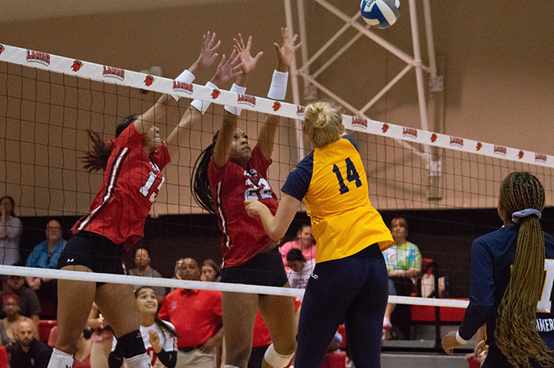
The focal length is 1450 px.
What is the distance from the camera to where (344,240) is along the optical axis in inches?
307

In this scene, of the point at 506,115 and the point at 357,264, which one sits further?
the point at 506,115

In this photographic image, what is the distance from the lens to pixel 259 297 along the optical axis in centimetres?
981

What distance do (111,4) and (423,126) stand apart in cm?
636

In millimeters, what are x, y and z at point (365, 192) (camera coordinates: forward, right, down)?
(8116, 496, 46)

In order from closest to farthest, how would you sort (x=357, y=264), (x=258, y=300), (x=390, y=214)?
(x=357, y=264), (x=258, y=300), (x=390, y=214)

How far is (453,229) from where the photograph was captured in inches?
854

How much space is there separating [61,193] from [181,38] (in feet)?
11.0

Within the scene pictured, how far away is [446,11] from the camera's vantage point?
22.3 m

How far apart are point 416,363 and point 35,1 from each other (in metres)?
10.9

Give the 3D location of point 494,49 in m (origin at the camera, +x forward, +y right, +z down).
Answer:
(22.11, 3.30, -2.03)

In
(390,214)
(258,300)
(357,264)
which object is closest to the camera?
(357,264)

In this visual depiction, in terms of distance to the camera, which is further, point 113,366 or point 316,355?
point 113,366

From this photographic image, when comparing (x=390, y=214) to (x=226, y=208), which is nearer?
(x=226, y=208)

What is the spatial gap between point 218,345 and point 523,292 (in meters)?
8.64

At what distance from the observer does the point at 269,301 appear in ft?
31.8

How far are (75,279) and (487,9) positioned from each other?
47.5 feet

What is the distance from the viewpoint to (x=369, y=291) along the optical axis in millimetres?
7745

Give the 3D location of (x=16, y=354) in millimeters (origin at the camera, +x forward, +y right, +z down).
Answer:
(16030, -2879, 1883)

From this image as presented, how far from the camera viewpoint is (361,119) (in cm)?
1090

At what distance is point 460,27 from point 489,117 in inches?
58.0

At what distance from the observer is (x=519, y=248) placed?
23.1 feet

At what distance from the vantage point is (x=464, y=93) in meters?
22.3
